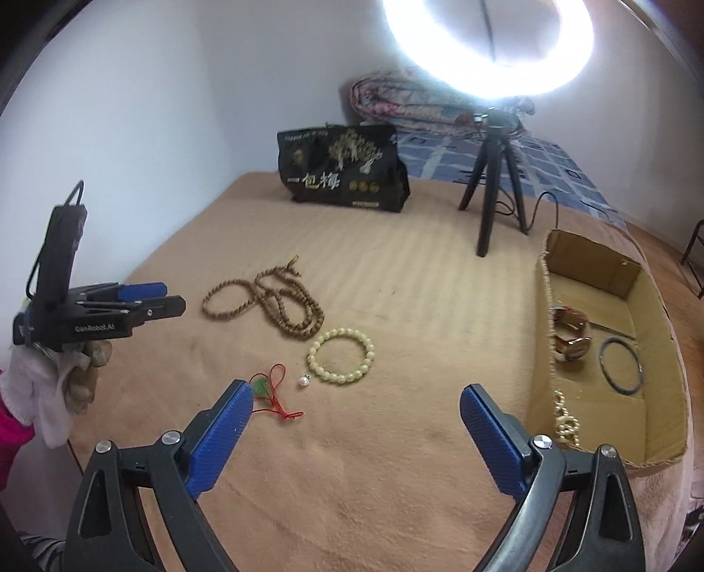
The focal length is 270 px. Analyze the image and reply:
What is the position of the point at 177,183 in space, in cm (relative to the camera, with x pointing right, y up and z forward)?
(-40.2, 27.9, 47.1)

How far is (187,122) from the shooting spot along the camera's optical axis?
0.42 m

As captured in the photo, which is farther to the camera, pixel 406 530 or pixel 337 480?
pixel 337 480

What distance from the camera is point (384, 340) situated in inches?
10.07

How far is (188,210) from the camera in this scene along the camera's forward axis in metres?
0.52

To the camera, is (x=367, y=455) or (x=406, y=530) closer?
(x=406, y=530)

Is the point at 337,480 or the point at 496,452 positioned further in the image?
the point at 337,480

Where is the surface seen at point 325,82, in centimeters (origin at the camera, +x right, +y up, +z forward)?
(-11.1, 87.6, 78.6)

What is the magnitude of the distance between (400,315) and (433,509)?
7.35 inches

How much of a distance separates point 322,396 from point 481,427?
0.16m

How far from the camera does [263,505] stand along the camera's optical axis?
159mm

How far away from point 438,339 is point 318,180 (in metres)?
0.36

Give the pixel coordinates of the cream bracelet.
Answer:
[342, 357]

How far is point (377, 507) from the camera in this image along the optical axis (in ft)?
0.51

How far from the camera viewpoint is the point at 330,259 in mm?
354

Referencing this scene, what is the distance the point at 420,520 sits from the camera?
14.3 centimetres

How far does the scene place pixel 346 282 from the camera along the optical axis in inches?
12.57

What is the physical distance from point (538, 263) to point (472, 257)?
0.300 feet
